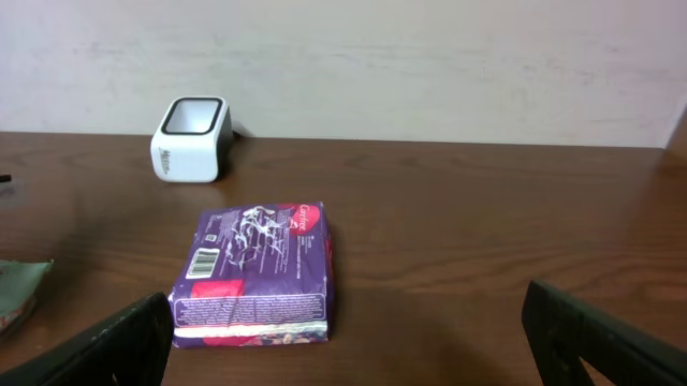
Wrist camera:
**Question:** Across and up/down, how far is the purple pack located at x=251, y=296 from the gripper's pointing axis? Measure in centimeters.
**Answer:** Left: 6.3 cm and down: 9.6 cm.

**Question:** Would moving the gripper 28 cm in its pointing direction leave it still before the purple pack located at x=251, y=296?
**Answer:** No.

